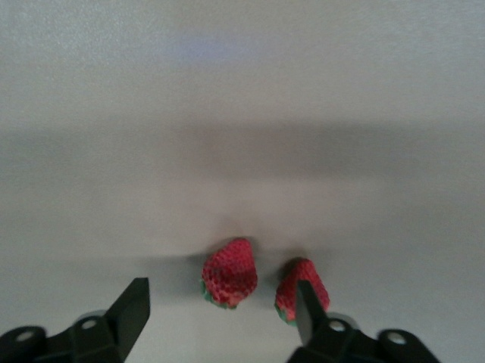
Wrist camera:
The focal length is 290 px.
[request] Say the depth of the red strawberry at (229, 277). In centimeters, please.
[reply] About 16.7cm.
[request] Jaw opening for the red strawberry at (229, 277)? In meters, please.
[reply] Probably around 0.032m.
